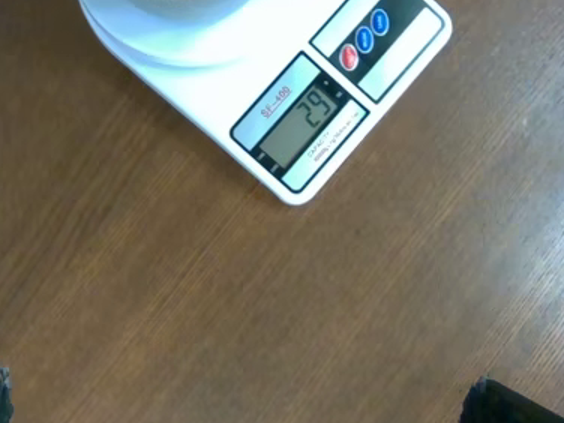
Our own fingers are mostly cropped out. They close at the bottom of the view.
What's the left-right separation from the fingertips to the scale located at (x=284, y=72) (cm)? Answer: right 2.4cm
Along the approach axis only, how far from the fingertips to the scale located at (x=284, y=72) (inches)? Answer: roughly 9.0in
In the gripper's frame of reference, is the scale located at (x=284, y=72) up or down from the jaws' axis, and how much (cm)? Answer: up 2.9cm
